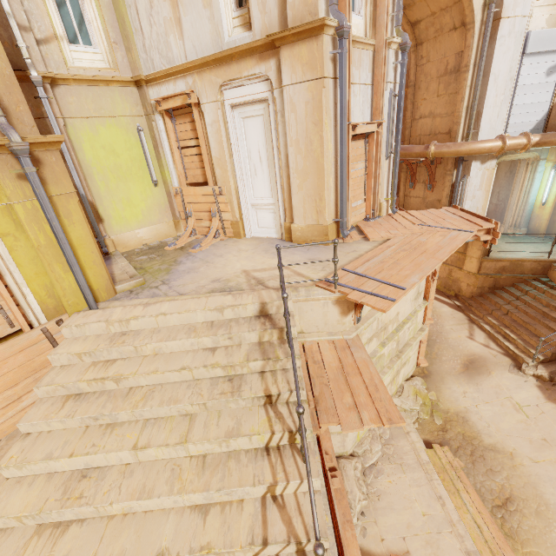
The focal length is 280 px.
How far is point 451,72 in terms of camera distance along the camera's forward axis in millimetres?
10648

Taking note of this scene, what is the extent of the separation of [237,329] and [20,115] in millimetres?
4969

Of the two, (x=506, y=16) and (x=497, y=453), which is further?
(x=506, y=16)

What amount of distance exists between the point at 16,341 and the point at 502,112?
1607 cm

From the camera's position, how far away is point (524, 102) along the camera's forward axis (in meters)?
10.5

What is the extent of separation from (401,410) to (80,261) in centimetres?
927

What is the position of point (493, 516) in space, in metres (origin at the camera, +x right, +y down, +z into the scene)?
(4.86, 5.37, 6.26)

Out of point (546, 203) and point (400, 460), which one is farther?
point (546, 203)

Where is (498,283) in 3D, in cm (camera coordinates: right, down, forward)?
(899, 23, 1135)

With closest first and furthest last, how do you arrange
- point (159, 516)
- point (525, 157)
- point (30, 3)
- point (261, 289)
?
point (159, 516)
point (261, 289)
point (30, 3)
point (525, 157)

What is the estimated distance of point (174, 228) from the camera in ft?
32.5

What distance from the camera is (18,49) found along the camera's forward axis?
6418 mm

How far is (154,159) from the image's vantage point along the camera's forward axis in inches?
352

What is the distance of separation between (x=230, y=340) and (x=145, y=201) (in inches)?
262

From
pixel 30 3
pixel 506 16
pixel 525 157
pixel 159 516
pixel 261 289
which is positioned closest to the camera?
pixel 159 516

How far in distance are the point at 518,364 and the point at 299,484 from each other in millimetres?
9552

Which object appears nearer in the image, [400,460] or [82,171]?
[400,460]

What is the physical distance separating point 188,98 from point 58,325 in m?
6.46

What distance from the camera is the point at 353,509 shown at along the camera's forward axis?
6.18m

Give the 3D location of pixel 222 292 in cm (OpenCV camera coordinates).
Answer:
(-114, 30, 574)

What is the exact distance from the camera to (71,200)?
17.0ft

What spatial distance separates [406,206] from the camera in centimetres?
1430

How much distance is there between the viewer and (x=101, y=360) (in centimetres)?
474
